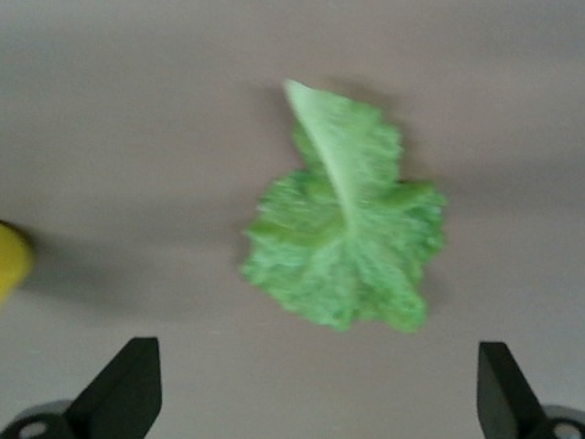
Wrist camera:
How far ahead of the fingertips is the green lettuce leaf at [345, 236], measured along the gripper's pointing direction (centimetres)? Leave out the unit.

13.0

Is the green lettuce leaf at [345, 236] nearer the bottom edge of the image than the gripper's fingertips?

no

